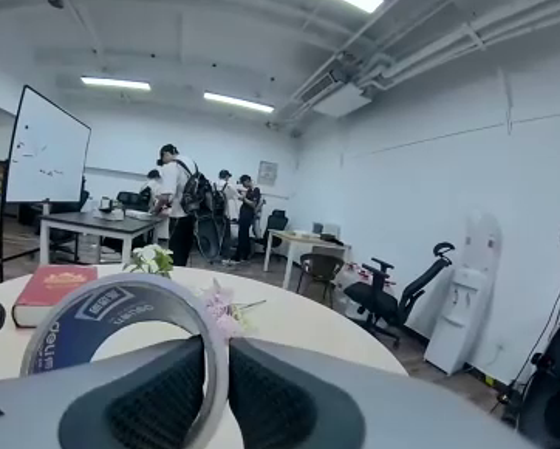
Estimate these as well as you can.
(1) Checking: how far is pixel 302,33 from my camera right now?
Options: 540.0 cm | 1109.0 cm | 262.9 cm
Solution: 262.9 cm
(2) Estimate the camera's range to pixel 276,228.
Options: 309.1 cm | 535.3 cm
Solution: 535.3 cm
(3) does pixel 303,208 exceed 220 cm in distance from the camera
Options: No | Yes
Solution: Yes
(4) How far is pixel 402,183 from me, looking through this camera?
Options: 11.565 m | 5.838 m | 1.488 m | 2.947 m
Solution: 2.947 m
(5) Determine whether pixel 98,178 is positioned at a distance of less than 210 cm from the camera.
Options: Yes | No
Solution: No
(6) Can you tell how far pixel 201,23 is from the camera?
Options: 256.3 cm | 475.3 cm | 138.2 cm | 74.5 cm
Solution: 256.3 cm
